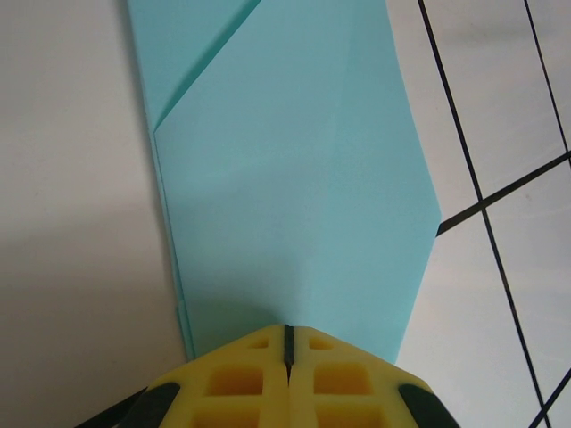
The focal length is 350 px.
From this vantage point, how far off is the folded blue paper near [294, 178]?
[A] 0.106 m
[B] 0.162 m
A

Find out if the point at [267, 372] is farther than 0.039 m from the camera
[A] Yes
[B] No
A

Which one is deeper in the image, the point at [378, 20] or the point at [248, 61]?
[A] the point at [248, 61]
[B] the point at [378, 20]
B

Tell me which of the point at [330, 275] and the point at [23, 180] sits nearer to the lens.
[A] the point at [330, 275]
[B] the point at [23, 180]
B

